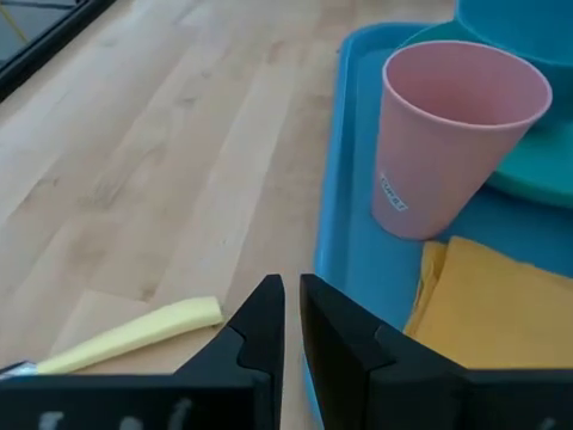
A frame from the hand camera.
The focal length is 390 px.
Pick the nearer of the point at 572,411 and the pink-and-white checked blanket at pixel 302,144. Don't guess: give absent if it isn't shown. absent
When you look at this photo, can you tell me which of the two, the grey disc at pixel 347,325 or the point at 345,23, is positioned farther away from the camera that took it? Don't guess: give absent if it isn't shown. absent
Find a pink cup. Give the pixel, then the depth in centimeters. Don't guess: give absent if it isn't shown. 453,136, 20.2 cm
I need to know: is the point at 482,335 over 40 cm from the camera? nope
